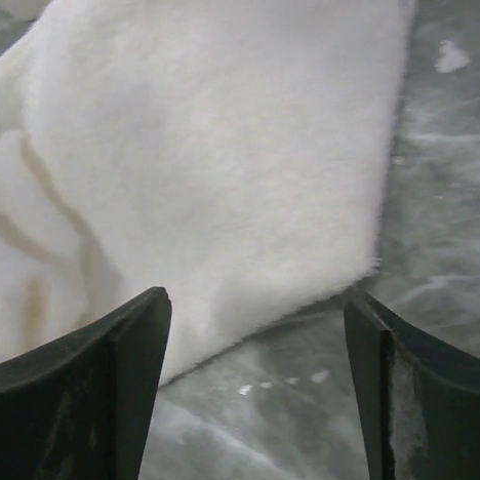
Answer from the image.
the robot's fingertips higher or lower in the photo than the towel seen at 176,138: Lower
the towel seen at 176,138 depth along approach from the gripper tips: 6.8 cm
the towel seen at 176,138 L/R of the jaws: Left
